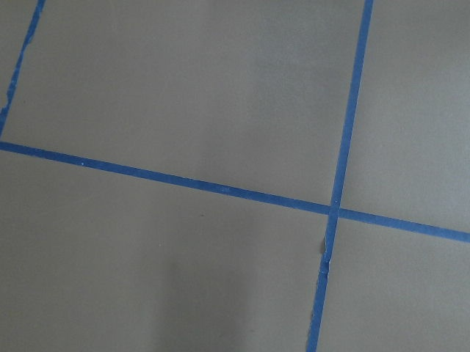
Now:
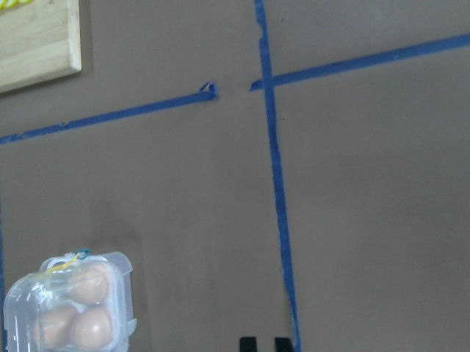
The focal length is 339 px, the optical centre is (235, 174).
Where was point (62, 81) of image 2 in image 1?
out of view
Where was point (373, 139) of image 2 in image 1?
[46, 216]
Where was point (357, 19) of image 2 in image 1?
[71, 125]
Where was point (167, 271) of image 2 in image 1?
out of view
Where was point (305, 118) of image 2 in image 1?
[8, 182]
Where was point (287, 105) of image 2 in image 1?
[0, 167]
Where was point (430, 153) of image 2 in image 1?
[76, 240]
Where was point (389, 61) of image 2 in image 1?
[78, 164]
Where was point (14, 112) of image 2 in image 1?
out of view
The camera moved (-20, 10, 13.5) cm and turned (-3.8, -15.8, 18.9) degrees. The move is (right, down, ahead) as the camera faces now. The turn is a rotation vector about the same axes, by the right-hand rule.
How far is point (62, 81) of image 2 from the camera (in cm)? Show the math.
Match in image 1: out of view, so can't triangulate
Estimated depth ≈ 42.3 cm
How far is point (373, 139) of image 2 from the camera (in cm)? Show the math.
Match in image 1: (46, 216)
Lens distortion: small
Without the rotation = (46, 216) rotated by (3.8, 15.8, -18.9) degrees = (171, 229)
Disparity in x = 171 - 373 = -202 px
Pixels from centre = 171 - 235 = -64 px
Depth = (focal length × move right - pixels from centre × move ahead) / disparity = (339 × (-20) - (-64) × 13.5) / (-202) = (-6780 - (-864)) / (-202) = -5916 / (-202) = 29.3 cm
